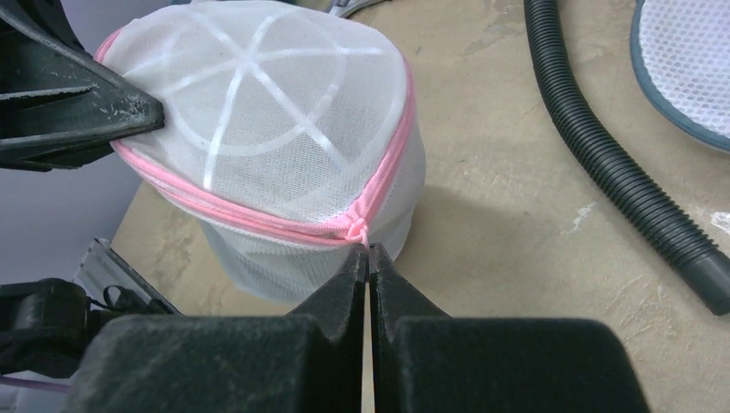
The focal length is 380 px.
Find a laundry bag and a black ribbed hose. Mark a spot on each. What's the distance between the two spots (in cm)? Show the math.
Laundry bag: pixel (285, 155), depth ≈ 15.9 cm
Black ribbed hose: pixel (685, 247), depth ≈ 19.7 cm
Offset in the image plane ≈ 20.8 cm
Depth offset = 19.7 − 15.9 = 3.8 cm
Total distance = √(offset in the image plane² + depth offset²) = √(20.8² + 3.8²) = 21.1 cm
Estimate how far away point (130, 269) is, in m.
0.58
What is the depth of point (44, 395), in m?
0.57
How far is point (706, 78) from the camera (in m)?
0.20
